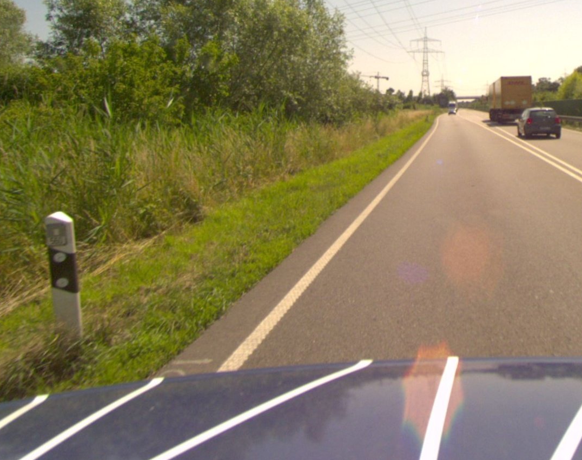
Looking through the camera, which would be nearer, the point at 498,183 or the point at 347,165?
the point at 498,183

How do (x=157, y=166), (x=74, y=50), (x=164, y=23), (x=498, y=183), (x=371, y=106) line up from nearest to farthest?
(x=157, y=166) < (x=498, y=183) < (x=164, y=23) < (x=74, y=50) < (x=371, y=106)

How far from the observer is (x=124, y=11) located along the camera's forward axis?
58.2 feet

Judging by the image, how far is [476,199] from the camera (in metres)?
8.45

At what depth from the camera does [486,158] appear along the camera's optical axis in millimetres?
14242

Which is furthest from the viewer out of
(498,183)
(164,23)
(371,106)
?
(371,106)

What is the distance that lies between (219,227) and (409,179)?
16.9 ft

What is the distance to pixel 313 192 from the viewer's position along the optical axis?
1019 centimetres

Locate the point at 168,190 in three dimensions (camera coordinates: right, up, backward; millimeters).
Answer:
(-1563, 589, -7706)

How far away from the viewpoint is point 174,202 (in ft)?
26.0

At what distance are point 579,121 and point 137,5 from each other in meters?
24.4

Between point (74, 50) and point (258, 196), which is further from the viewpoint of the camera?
point (74, 50)

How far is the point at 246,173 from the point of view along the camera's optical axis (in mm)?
9690

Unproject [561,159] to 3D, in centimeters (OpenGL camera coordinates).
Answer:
(757, 171, -1266)

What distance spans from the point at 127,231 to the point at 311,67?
17419mm

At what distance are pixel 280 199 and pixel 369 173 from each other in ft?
10.4

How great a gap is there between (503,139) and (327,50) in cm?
923

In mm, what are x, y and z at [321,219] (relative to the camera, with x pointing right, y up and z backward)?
(468, 129, -7649)

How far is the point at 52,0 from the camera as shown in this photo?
16.2 metres

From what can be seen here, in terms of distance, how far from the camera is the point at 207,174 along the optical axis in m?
9.43

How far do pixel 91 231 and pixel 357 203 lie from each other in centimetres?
407

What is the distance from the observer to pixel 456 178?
35.6ft
